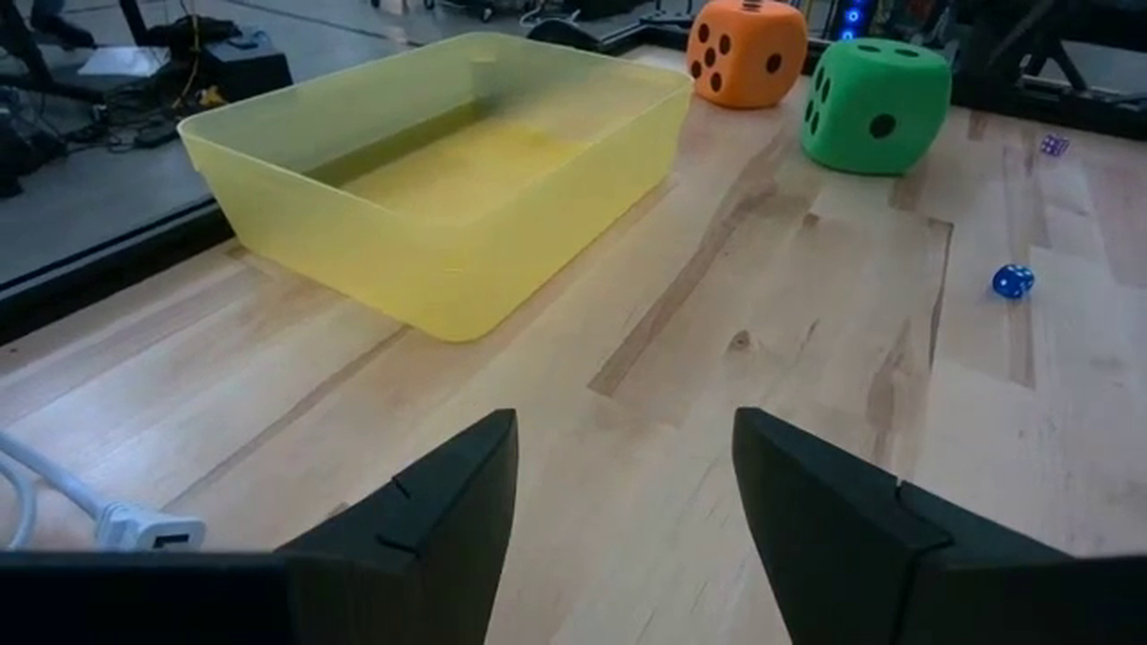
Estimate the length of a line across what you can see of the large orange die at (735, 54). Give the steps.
Physical size: about 10.6 cm
Edge pixels: (687, 54), (805, 54)
Size in the image = 805 - 687 = 118 px
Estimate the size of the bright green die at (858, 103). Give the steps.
Physical size: about 9.3 cm
Edge pixels: (810, 94), (944, 121)
Size in the image = sqrt((944 - 810)^2 + (121 - 94)^2) = 137 px
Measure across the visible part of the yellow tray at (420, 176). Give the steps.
Physical size: about 26.6 cm
Edge pixels: (254, 252), (681, 120)
Size in the image = sqrt((681 - 254)^2 + (252 - 120)^2) = 447 px
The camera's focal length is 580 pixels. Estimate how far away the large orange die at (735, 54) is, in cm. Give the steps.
Distance = focal length * physical size / size in the image = 580 * 10.6 / 118 = 52.1 cm
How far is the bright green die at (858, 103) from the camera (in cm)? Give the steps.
Distance = focal length * physical size / size in the image = 580 * 9.3 / 137 = 39.4 cm
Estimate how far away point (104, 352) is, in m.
0.255
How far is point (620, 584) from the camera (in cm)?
18.5
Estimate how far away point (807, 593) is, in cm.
8.0
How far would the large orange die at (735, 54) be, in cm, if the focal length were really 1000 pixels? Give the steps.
Distance = focal length * physical size / size in the image = 1000 * 10.6 / 118 = 89.8 cm
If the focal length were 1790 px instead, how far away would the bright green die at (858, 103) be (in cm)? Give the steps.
Distance = focal length * physical size / size in the image = 1790 * 9.3 / 137 = 121.5 cm
